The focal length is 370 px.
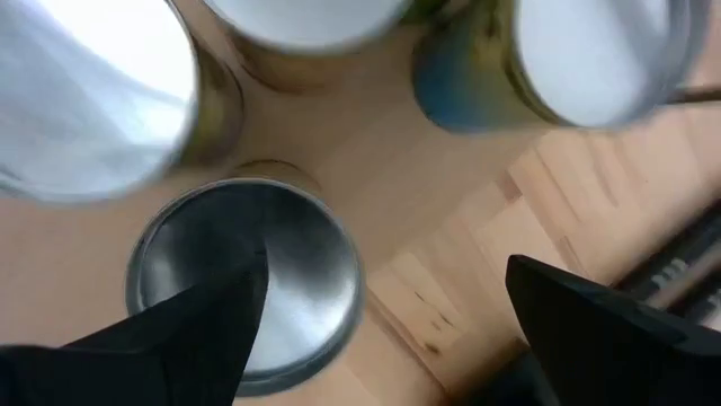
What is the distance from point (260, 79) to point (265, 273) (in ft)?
0.380

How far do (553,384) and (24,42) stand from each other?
15.6cm

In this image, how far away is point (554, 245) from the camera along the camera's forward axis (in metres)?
0.286

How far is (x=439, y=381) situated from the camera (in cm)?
28.8

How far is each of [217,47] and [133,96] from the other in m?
0.099

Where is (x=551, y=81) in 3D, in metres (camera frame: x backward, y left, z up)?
(-0.114, -0.061, 0.039)

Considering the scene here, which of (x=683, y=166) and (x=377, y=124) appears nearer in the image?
(x=377, y=124)

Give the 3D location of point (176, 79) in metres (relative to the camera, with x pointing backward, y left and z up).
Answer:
(-0.099, 0.049, 0.034)

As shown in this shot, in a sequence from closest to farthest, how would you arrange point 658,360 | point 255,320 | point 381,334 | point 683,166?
point 658,360 → point 255,320 → point 381,334 → point 683,166

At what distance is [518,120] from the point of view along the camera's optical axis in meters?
0.138

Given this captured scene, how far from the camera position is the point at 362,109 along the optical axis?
200mm

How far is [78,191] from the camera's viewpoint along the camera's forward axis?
0.099 metres

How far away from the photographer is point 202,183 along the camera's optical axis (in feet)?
0.632

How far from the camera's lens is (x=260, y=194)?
0.388 feet

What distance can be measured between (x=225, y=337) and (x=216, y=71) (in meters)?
0.093

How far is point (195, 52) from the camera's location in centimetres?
10.0

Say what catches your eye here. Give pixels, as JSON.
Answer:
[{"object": "silver-topped can", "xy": [294, 281]}]

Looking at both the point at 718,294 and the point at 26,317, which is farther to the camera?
the point at 718,294
